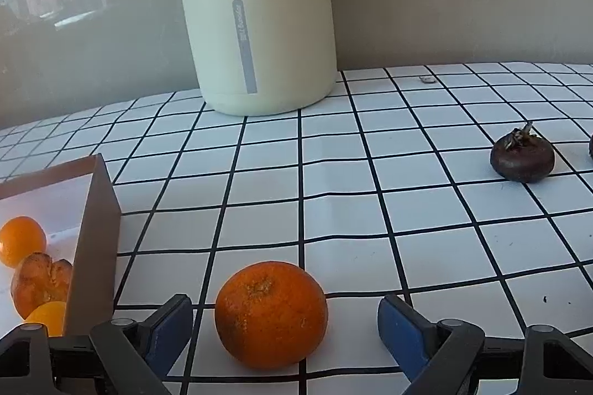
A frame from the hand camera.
Relative to the shallow brown box @ column 97, row 253, the orange tangerine is on the right in the image.
The way the shallow brown box @ column 97, row 253 must go, vertically in the frame, to land at the orange tangerine is down.
